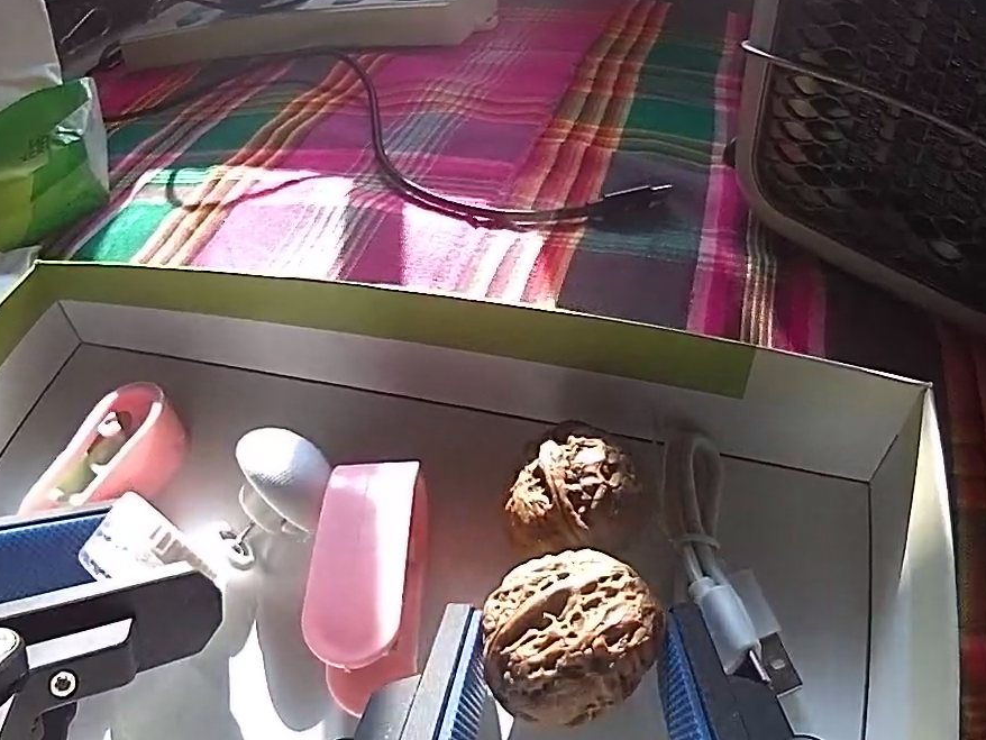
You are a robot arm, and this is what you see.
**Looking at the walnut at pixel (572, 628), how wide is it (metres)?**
0.029

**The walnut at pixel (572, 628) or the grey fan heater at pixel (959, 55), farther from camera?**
grey fan heater

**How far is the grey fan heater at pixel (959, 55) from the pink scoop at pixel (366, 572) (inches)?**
6.9

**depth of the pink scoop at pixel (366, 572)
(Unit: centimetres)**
11.3

